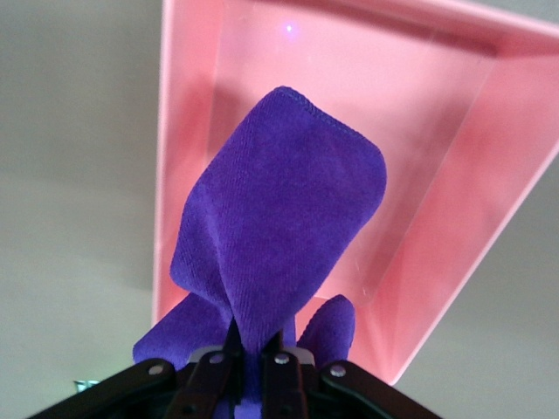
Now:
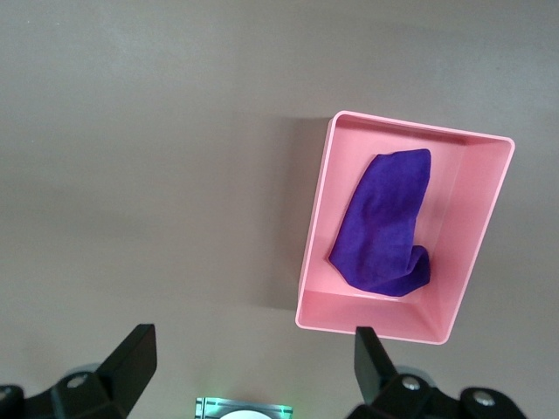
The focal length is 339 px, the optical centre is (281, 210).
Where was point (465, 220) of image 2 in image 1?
[463, 206]
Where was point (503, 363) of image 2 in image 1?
[476, 380]
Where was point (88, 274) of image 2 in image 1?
out of view
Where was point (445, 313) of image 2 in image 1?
[401, 345]
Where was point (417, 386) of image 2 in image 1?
on the gripper
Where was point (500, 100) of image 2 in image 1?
out of view
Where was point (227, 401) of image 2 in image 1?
hidden
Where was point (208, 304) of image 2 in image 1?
[63, 279]
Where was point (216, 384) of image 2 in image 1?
[97, 369]
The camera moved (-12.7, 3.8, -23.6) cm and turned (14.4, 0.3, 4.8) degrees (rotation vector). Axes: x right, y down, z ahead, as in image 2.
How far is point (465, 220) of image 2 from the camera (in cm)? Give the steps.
Match in image 1: (463, 206)
Lens distortion: small
Corrected for the turn = (463, 206) rotated by (-14.4, -0.3, -4.8) degrees = (468, 277)
Disparity in y = 277 − 220 = 57 px
Pixels from centre = 277 − 210 = 67 px
Depth = (focal length × move down − pixels from centre × move ahead) / disparity = (339 × 3.8 − 67 × (-23.6)) / 57 = (1288.2 − (-1581.2)) / 57 = 2869.4 / 57 = 50.3 cm
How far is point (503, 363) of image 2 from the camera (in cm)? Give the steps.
Match in image 1: (476, 380)
Lens distortion: small
Corrected for the turn = (476, 380) rotated by (-14.4, -0.3, -4.8) degrees = (528, 482)
Disparity in y = 482 − 363 = 119 px
Pixels from centre = 482 − 210 = 272 px
Depth = (focal length × move down − pixels from centre × move ahead) / disparity = (339 × 3.8 − 272 × (-23.6)) / 119 = (1288.2 − (-6419.2)) / 119 = 7707.4 / 119 = 64.8 cm
